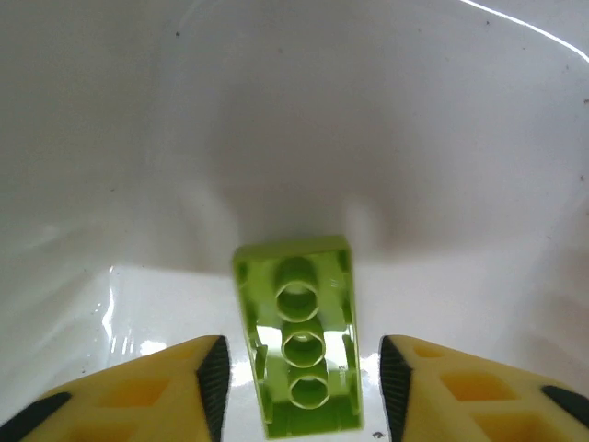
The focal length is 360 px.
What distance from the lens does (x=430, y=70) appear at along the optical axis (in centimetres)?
9.5

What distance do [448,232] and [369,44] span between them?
2.29 inches

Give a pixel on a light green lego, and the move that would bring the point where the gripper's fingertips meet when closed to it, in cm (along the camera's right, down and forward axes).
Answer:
(299, 345), offset (-0.1, 0.2, 1.2)

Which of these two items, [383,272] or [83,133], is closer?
[83,133]

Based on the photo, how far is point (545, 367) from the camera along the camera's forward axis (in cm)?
11.0

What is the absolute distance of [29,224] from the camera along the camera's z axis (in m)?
0.101

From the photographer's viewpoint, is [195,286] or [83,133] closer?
[83,133]

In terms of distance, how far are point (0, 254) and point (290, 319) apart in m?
0.091

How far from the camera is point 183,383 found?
0.067 metres

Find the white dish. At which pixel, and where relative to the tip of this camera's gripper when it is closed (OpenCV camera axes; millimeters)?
(442, 184), offset (40, -45, 10)

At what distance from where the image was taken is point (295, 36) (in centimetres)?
9.1

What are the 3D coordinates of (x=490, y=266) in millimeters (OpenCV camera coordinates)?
(60, 14, 111)

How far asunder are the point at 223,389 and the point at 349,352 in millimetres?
39

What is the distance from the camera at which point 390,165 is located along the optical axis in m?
0.102

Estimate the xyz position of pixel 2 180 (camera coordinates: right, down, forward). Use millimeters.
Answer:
(-74, -10, 89)

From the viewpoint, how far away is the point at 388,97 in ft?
0.317

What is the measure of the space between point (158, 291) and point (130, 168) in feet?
0.126

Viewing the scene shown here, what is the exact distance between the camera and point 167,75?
0.305 ft
